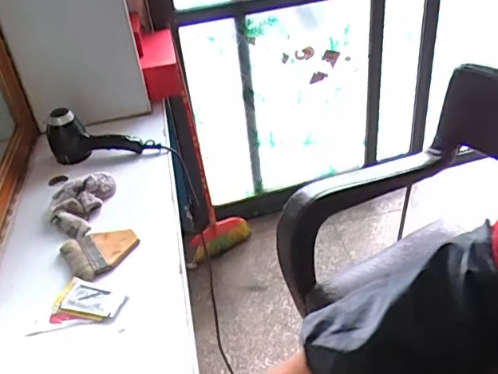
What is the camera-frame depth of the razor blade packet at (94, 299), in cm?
80.7
